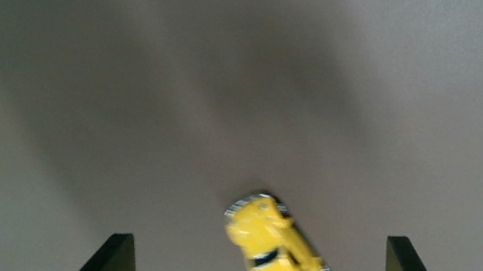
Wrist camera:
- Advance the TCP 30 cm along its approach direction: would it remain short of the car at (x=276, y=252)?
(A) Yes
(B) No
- B
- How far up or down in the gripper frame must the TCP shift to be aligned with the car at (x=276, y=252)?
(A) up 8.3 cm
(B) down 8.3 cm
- B
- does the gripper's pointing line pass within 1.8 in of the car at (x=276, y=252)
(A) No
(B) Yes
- A
